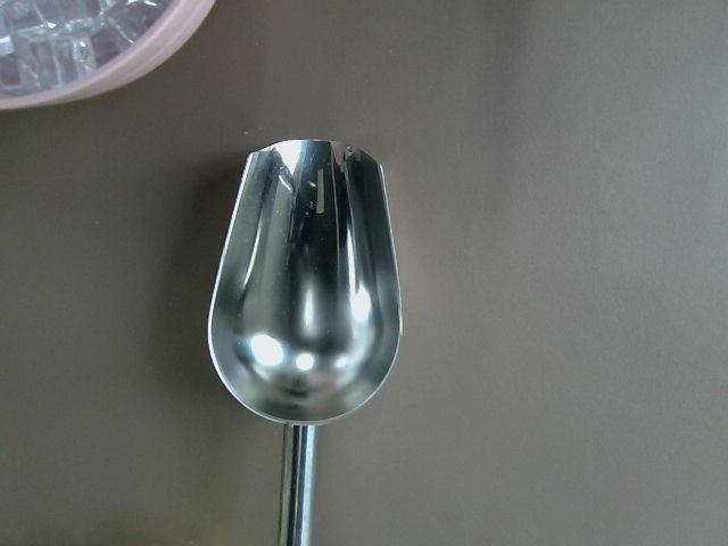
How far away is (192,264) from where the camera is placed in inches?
11.90

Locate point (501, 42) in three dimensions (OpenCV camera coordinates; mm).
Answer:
(73, -123, 282)

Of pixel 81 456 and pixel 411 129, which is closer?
pixel 411 129

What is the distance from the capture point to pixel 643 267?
0.299 metres

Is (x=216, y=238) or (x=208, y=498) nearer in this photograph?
(x=216, y=238)

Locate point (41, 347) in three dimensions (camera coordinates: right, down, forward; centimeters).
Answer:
(-19.2, 4.5, 31.1)

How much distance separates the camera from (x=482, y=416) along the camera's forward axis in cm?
31.5

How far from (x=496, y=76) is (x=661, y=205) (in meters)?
0.117

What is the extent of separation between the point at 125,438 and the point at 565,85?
0.327 m

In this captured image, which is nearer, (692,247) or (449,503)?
(692,247)

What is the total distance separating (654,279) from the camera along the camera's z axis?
30.0 cm

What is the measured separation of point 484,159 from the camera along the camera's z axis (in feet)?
0.955

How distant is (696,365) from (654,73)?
16.9 centimetres

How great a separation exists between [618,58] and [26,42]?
0.285 meters

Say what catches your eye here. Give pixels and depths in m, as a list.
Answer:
- metal scoop (306,297): 0.283 m

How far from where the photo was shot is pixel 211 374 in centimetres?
31.3

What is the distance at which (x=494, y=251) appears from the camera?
29.9 cm

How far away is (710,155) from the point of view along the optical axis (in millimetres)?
289
